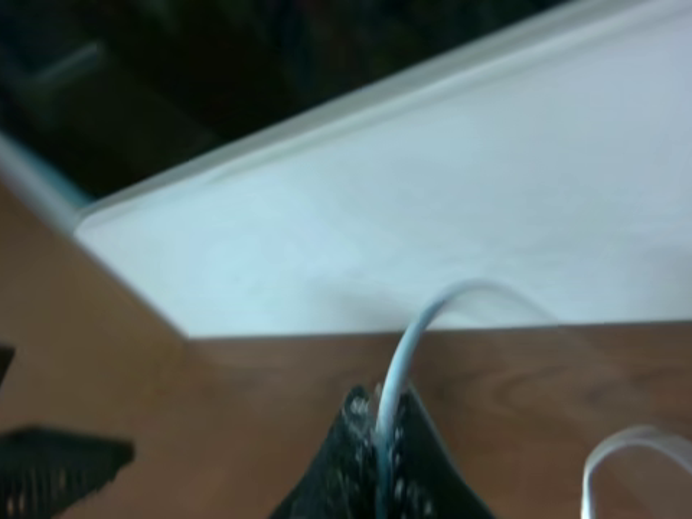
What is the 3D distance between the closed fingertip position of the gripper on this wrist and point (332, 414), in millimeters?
659

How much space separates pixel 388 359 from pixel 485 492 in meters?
0.261

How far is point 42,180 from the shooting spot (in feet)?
3.274

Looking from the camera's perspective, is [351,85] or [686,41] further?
[351,85]

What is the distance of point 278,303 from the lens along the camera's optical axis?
0.872m

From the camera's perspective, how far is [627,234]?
1.585 feet

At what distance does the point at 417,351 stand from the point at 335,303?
0.542ft

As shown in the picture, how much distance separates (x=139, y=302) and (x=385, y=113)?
820 millimetres

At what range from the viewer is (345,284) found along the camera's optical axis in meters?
0.749

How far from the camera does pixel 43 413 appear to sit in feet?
3.051

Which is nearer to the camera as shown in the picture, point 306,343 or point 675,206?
point 675,206

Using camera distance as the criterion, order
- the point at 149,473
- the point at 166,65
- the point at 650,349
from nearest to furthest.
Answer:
the point at 650,349 → the point at 166,65 → the point at 149,473

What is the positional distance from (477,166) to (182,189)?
1.522 ft

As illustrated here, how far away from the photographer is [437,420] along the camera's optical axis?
0.612m

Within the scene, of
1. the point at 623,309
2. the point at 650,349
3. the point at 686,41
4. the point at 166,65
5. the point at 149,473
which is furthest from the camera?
the point at 149,473

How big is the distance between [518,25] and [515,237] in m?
0.234

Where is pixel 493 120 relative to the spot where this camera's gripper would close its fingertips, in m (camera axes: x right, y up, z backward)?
(0.141, 0.172, -0.358)

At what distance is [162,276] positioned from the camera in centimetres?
97.9

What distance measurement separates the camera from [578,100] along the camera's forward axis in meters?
0.407

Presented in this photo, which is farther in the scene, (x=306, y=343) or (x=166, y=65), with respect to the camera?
(x=306, y=343)

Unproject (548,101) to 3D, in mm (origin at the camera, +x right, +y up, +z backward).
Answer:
(186, 145, -418)

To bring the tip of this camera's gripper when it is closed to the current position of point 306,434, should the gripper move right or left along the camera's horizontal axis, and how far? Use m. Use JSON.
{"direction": "left", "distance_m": 0.064}

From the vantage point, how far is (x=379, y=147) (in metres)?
0.530

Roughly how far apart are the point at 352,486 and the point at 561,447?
518mm

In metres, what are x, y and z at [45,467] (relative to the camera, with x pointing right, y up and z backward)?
(-0.167, -0.116, -0.268)

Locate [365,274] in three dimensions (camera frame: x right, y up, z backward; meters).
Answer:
(0.030, -0.023, -0.710)

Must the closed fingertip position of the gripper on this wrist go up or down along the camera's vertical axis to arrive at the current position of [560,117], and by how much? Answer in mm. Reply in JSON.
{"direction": "up", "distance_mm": 167}
